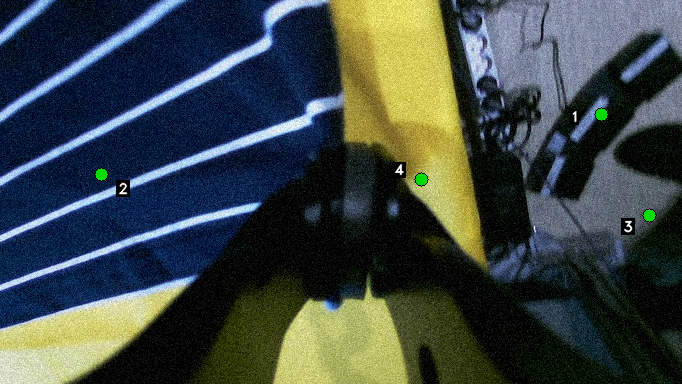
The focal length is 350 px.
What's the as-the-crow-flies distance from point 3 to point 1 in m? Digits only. 0.315
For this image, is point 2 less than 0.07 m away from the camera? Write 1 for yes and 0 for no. 0
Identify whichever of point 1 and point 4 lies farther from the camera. point 1
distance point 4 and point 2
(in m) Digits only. 0.151
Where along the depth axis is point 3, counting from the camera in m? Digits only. 0.860
